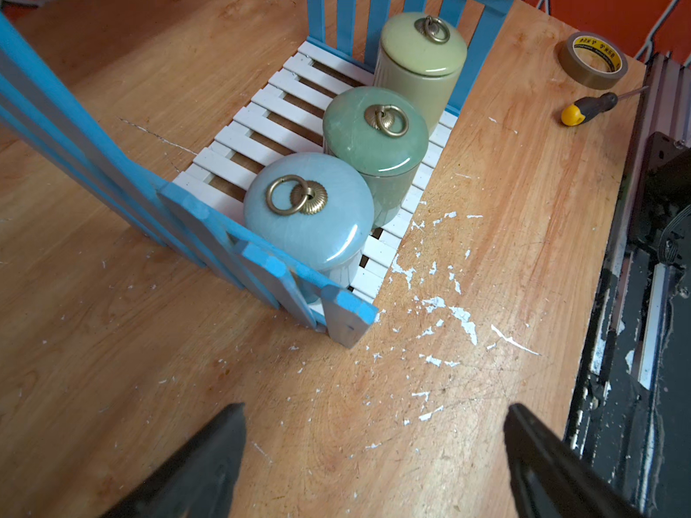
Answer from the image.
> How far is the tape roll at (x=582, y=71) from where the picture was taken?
Approximately 0.402 metres.
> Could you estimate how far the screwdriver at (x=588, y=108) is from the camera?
Approximately 0.359 metres.
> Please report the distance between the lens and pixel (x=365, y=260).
Approximately 0.281 metres.
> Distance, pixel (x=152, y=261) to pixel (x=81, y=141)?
Approximately 0.186 metres.
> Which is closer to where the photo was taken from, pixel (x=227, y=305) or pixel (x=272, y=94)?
Pixel (x=227, y=305).
